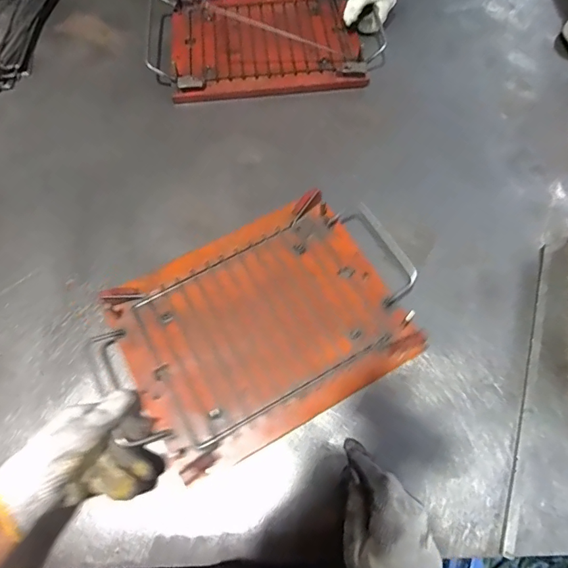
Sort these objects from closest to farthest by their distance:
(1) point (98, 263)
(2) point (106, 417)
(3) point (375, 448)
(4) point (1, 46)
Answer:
(2) point (106, 417), (3) point (375, 448), (1) point (98, 263), (4) point (1, 46)

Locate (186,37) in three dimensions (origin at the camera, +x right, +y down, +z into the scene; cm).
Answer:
(-15.9, -40.2, 71.6)

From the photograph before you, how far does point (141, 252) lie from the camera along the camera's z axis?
1.829 feet

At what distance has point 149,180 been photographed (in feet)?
1.967

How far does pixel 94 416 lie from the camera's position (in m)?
0.416

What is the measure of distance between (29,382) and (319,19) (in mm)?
687

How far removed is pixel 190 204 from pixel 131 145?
0.444ft

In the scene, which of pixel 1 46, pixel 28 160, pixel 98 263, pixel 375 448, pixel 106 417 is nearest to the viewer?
pixel 106 417

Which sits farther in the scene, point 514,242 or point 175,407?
point 514,242

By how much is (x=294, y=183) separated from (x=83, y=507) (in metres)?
0.466

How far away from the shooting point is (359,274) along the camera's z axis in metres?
0.536

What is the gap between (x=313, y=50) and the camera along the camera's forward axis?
2.244 ft

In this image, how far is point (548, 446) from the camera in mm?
464

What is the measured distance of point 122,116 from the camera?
2.136 feet

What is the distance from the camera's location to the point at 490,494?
448mm

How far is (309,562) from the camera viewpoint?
429 mm

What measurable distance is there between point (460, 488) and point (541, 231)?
0.337 metres

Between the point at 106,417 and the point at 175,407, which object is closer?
the point at 106,417

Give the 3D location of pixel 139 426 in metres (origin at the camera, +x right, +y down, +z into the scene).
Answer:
(-0.149, 0.147, 0.451)

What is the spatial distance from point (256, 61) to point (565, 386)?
0.616 metres

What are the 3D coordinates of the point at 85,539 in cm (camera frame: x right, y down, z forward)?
(-19.9, 25.6, 43.7)

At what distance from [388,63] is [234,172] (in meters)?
0.312

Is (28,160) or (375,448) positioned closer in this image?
(375,448)
